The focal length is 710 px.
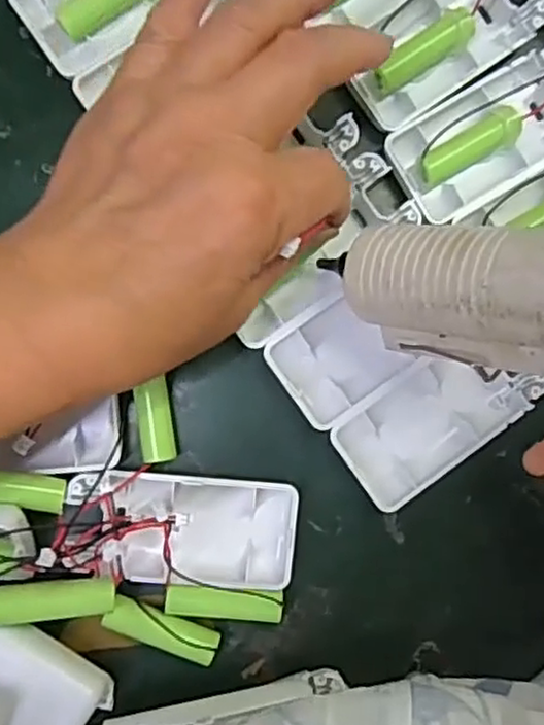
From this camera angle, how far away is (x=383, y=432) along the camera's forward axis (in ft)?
1.049

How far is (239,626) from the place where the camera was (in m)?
0.318

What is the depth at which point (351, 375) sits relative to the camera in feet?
1.040

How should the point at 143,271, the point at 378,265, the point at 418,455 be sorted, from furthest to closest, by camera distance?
the point at 418,455
the point at 378,265
the point at 143,271

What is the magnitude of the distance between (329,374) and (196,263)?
4.70 inches

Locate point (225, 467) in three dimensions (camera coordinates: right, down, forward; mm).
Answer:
(-20, 47, 321)

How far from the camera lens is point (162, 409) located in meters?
0.309

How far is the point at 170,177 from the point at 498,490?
0.205m

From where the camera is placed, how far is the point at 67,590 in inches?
11.53

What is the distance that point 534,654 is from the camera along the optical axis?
0.321 m

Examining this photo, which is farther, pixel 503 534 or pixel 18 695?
pixel 503 534

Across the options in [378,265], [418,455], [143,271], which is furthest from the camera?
[418,455]

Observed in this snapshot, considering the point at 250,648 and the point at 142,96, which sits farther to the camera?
the point at 250,648

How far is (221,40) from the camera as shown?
219mm

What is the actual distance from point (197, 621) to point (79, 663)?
0.164 feet

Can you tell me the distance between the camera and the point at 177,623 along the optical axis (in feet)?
1.005

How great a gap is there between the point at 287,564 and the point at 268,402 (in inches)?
2.79

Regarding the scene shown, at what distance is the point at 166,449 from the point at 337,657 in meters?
0.120

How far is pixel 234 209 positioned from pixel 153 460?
0.136 metres

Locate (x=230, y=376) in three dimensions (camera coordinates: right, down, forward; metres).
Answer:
(-0.018, 0.006, 0.320)

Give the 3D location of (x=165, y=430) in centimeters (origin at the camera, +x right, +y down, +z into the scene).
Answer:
(-4.5, 2.9, 31.0)

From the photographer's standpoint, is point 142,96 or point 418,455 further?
point 418,455

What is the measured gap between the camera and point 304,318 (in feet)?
1.015
